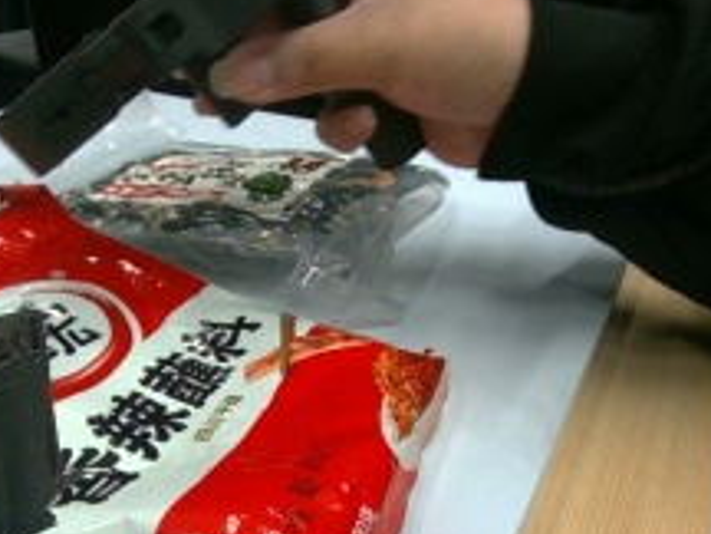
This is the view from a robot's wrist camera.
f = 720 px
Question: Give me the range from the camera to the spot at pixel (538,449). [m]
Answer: 0.249

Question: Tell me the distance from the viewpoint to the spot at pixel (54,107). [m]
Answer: 0.230

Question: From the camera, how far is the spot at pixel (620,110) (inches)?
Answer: 9.9

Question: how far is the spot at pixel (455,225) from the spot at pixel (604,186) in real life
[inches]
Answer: 6.1

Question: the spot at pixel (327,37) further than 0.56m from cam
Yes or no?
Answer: No

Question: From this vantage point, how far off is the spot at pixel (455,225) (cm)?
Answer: 41.4

